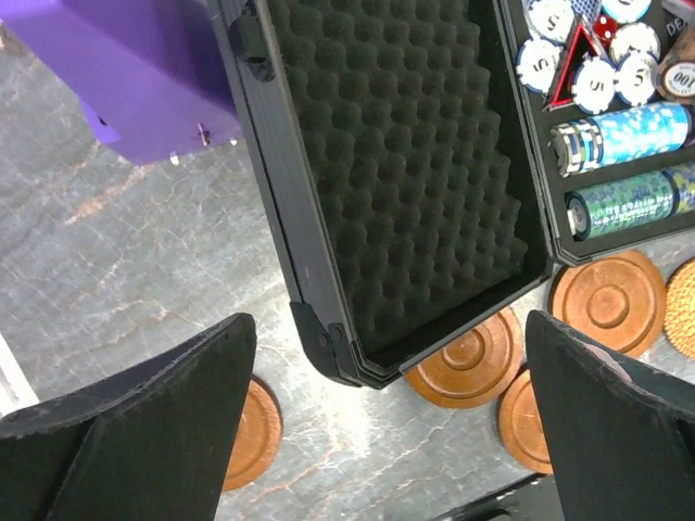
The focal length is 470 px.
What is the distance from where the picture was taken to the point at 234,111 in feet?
1.084

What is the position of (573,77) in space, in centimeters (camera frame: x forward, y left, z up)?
(32.7, -16.5, 13.4)

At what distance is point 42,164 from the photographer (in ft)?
1.283

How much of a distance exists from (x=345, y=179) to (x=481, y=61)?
6.60 inches

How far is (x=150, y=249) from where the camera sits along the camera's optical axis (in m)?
0.399

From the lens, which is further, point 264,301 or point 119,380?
point 264,301

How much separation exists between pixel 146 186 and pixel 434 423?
0.318 m

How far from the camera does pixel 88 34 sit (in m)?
0.211

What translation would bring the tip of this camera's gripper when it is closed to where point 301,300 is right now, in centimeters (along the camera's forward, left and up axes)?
(8.5, 3.5, 0.0)

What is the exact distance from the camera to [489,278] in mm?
322

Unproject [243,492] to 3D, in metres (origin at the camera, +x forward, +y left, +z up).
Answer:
(0.420, 0.090, -0.204)

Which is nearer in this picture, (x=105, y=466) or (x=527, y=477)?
(x=105, y=466)

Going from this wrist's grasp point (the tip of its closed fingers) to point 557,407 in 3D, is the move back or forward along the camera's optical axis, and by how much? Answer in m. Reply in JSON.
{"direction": "back", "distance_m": 0.035}

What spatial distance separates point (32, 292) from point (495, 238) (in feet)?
1.210

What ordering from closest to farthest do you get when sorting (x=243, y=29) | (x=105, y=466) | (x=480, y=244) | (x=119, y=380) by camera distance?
(x=105, y=466), (x=119, y=380), (x=243, y=29), (x=480, y=244)

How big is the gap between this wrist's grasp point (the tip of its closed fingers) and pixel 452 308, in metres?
0.155

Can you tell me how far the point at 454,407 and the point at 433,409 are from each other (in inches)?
0.79

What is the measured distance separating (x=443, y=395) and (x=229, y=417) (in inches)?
12.17

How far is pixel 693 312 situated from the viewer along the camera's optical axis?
15.83 inches

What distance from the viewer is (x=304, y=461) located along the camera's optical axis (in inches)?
16.46

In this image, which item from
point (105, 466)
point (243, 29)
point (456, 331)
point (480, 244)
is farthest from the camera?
point (480, 244)

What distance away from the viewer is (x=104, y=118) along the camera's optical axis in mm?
291

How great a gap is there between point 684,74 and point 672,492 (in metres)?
0.351

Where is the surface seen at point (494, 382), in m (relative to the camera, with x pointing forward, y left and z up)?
(0.405, -0.131, -0.109)

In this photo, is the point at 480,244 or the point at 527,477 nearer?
the point at 480,244

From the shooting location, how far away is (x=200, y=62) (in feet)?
0.953

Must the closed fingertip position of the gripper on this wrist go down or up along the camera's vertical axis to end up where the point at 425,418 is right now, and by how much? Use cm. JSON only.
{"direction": "down", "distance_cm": 12.3}
